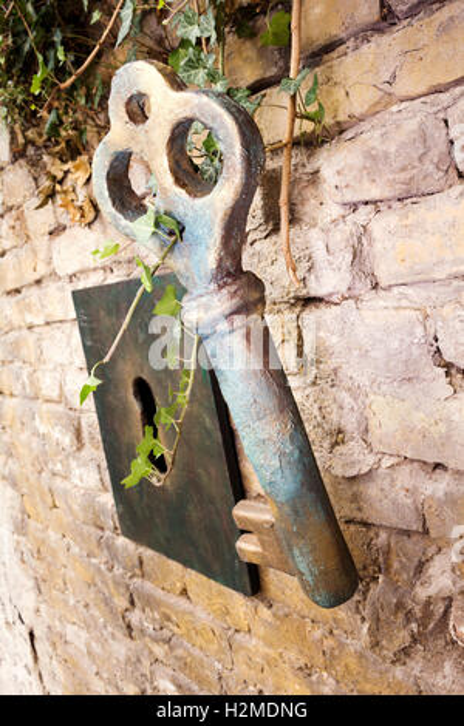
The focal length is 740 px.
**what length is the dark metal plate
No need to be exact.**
roughly 2 ft

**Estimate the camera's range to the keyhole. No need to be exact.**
roughly 4 ft

